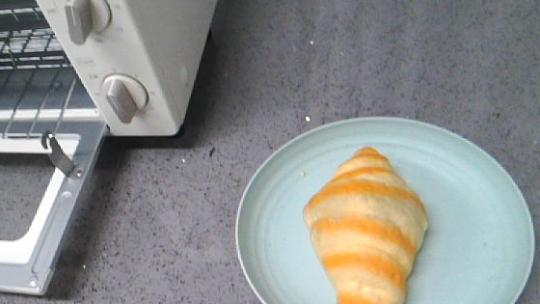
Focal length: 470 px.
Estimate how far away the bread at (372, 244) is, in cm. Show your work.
Physical size ≈ 7.7 cm
Opposite edges: (323, 266), (427, 222)
Size in pixels = √((427 - 323)² + (266 - 222)²) = 113 px
Depth = focal length · physical size / size in pixels = 470 · 7.7 / 113 = 32.0 cm
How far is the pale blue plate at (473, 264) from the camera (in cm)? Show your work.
Physical size ≈ 19.6 cm
Opposite edges: (236, 238), (533, 238)
Size in pixels = 533 - 236 = 297 px
Depth = focal length · physical size / size in pixels = 470 · 19.6 / 297 = 31.0 cm
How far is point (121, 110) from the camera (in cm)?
37.1
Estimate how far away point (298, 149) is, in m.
0.392
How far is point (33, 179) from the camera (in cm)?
45.2
